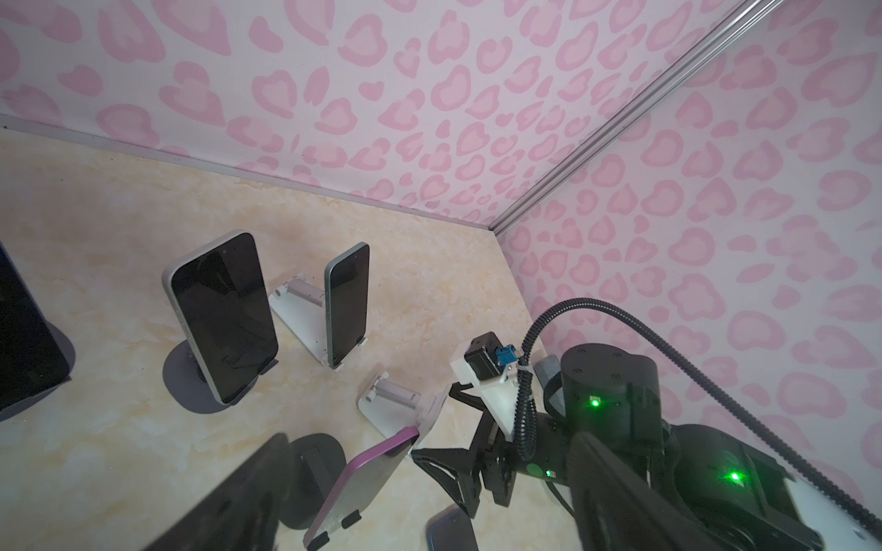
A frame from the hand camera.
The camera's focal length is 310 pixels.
Operator: Is the phone located at x=212, y=282 right of the gripper or left of it?
1) right
2) left
Robot: 2) left
Operator: Please estimate how far the white stand located at x=396, y=408 lies ahead of the gripper tips along its pointing axis.
1) 91.2 centimetres
2) 24.7 centimetres
3) 12.8 centimetres
4) 47.4 centimetres
Robot: 2) 24.7 centimetres
Operator: can u tell if the white stand located at x=396, y=408 is left or right of gripper
1) right
2) left
Robot: 2) left
